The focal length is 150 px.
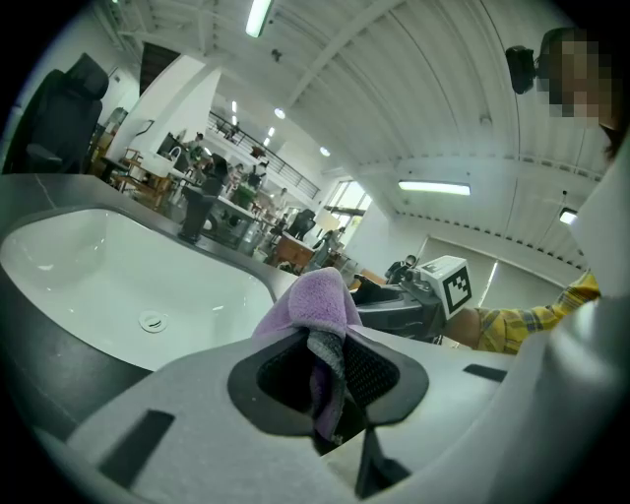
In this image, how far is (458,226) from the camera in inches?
109.09

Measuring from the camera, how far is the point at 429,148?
1620mm

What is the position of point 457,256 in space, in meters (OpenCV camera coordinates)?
(3.209, 0.092, 2.757)

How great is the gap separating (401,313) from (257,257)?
8.299 ft

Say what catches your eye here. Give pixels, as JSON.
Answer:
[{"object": "purple cloth", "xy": [321, 301]}]

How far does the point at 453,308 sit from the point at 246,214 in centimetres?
249.8

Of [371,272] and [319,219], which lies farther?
[319,219]

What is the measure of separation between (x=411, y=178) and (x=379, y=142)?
3.130 feet

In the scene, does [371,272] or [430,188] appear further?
[371,272]

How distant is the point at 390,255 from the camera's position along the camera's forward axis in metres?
3.892

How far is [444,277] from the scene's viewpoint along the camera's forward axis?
0.536ft

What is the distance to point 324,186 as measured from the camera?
5.927 meters

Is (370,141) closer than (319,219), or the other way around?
(370,141)

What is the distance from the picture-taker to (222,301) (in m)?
0.223

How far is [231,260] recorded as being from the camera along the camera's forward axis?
1.159 ft

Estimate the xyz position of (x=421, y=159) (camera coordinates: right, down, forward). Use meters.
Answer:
(1.615, -1.470, 1.866)

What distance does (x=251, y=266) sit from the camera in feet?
1.310

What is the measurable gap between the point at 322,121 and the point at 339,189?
3614 mm
